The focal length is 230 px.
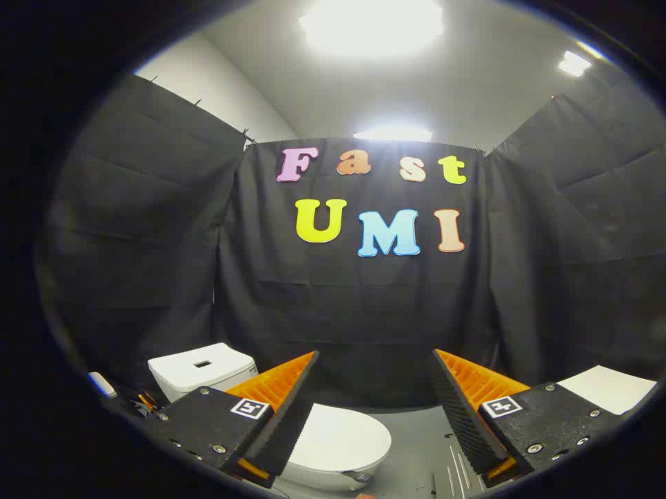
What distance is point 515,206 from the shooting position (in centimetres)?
93.9

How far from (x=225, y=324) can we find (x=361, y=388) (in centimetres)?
88.6

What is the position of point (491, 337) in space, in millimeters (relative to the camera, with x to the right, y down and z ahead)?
(804, 538, 888)

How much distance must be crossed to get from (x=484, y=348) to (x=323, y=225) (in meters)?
1.231

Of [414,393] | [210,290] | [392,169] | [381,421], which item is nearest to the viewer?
[381,421]

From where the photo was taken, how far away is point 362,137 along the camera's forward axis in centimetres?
153.2

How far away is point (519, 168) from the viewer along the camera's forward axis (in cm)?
92.7

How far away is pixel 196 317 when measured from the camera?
1.052 meters

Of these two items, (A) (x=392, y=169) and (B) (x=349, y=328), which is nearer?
(B) (x=349, y=328)

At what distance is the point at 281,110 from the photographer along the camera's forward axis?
2604 mm

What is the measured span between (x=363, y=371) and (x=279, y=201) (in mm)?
1257

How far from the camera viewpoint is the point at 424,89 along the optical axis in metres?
1.838

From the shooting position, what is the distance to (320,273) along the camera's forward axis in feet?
4.126

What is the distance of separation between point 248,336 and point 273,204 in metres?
0.920

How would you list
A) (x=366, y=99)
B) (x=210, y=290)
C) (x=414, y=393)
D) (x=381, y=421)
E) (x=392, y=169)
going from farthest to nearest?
(x=366, y=99) → (x=392, y=169) → (x=210, y=290) → (x=414, y=393) → (x=381, y=421)

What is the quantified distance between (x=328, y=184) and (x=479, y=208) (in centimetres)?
97.8

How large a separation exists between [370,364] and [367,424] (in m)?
0.634

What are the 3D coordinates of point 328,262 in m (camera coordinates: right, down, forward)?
(-0.027, 0.081, 1.270)

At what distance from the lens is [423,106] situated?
84.26 inches

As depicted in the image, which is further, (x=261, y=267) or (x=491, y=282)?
(x=261, y=267)

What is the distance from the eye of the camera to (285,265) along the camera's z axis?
50.93 inches

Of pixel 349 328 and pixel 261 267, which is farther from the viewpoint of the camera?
pixel 261 267

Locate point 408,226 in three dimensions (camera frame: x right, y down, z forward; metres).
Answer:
(0.429, -0.157, 1.253)
